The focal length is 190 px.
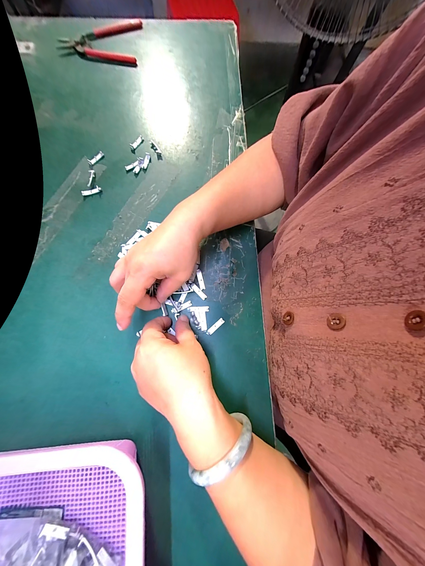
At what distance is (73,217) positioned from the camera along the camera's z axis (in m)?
0.289

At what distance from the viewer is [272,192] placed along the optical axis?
24.8 cm

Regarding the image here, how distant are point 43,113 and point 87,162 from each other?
13.8 centimetres

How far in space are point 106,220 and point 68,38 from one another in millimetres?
387

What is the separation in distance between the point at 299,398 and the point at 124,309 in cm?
17.9

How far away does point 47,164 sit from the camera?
12.26 inches

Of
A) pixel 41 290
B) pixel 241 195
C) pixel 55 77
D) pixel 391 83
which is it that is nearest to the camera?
pixel 391 83

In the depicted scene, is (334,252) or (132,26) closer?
(334,252)

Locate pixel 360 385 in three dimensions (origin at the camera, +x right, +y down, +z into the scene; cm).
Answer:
(9.3, 6.5, 11.9)

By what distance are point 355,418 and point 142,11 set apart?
2.118 meters

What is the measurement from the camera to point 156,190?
0.304 meters

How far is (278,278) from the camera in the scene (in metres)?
0.212

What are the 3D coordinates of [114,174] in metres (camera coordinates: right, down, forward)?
(-0.159, -0.176, 0.308)

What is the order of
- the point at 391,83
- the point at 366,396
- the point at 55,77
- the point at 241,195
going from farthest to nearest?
the point at 55,77, the point at 241,195, the point at 391,83, the point at 366,396

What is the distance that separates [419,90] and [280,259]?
5.77 inches

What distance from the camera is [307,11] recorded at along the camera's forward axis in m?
0.396

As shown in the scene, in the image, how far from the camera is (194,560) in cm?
20.1

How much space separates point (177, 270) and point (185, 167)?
0.211m

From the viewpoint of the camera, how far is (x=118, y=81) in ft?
1.144

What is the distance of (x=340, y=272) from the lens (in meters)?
0.153

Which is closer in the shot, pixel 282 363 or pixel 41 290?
pixel 282 363

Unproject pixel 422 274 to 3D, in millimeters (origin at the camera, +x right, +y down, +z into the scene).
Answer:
(132, -5, 120)

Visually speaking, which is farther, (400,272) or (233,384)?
(233,384)
